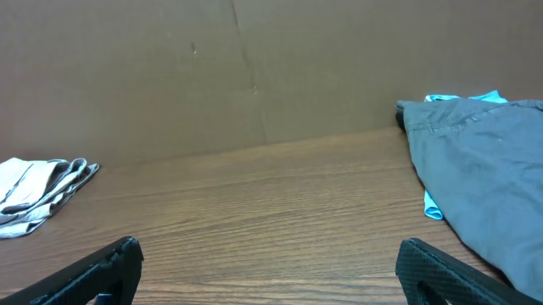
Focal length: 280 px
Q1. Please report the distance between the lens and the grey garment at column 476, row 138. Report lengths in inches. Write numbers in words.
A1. sixteen inches

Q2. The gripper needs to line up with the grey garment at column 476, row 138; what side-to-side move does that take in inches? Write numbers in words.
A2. twelve inches right

